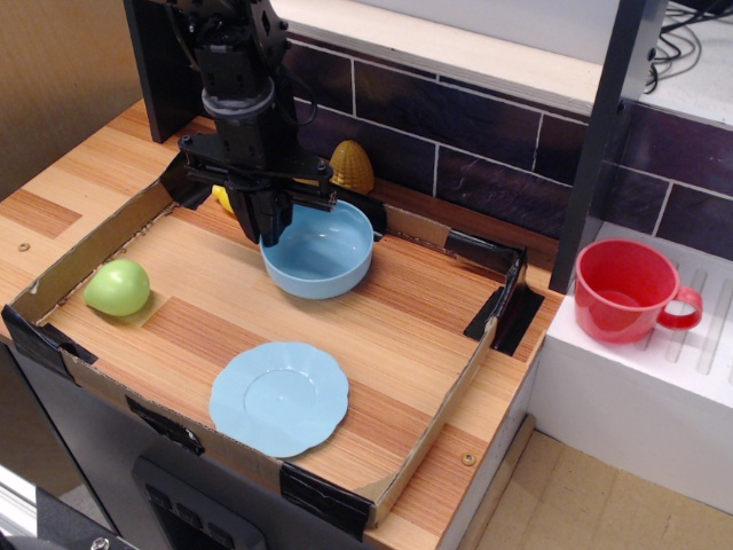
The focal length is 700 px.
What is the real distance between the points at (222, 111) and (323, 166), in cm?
6.6
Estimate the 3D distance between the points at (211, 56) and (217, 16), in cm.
2.9
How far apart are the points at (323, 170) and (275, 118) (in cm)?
4.1
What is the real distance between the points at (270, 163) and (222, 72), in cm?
6.4
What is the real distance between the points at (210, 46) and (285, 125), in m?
0.076
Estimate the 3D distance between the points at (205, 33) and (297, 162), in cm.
8.8
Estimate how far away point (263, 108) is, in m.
0.378
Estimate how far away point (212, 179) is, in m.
0.442
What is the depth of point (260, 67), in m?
0.371
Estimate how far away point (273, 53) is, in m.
0.370
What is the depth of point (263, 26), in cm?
36.1
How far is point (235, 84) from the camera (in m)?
0.368
